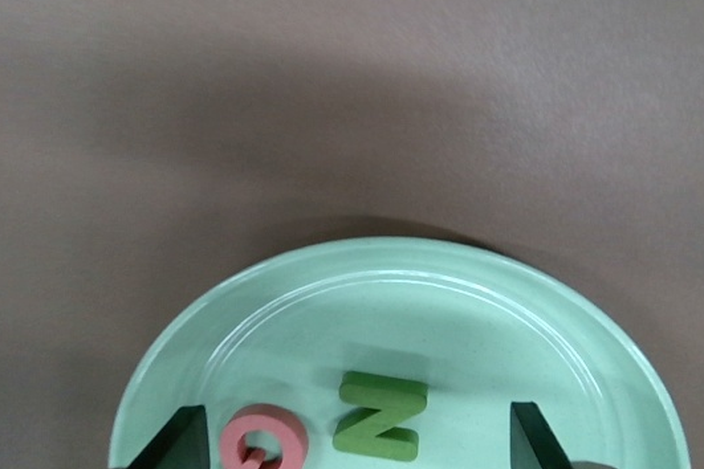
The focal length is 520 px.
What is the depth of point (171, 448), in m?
0.124
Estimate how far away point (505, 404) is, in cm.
18.7
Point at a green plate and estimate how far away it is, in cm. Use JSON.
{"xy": [456, 317], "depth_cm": 17.9}
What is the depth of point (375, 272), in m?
0.174
